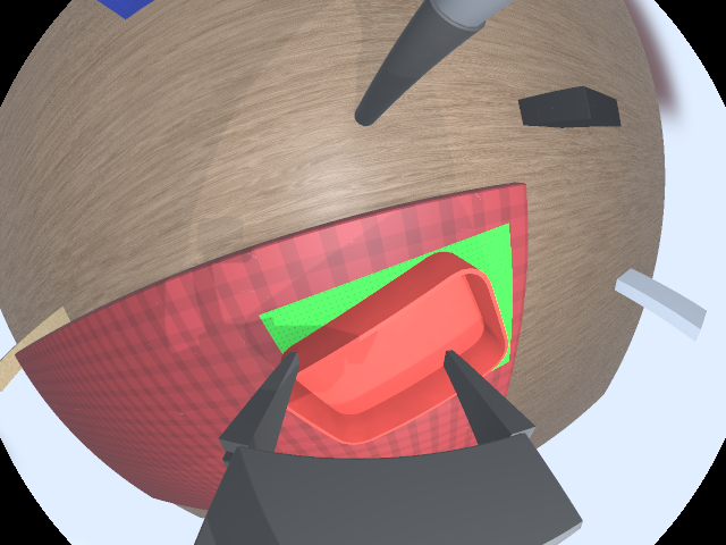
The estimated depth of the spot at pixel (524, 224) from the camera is 333mm.
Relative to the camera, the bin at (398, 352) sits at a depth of 372mm.
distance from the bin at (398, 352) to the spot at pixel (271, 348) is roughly 194mm
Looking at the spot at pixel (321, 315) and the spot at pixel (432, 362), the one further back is the spot at pixel (432, 362).
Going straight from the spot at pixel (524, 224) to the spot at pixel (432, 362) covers 277mm.
